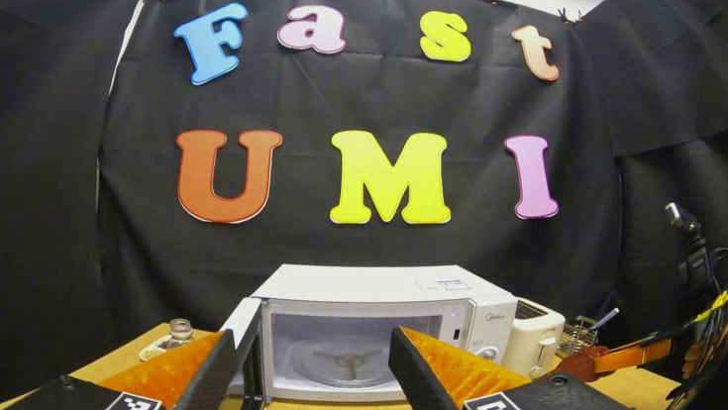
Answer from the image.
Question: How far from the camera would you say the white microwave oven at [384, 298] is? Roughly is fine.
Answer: Approx. 18 in

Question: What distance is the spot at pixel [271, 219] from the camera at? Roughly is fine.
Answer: Approx. 33 in

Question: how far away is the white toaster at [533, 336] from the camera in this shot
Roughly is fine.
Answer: Approx. 19 in

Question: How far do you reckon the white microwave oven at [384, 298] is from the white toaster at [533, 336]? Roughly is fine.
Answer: Approx. 12 in

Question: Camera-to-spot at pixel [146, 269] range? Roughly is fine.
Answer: Approx. 31 in

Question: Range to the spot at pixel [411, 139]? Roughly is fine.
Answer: Approx. 36 in

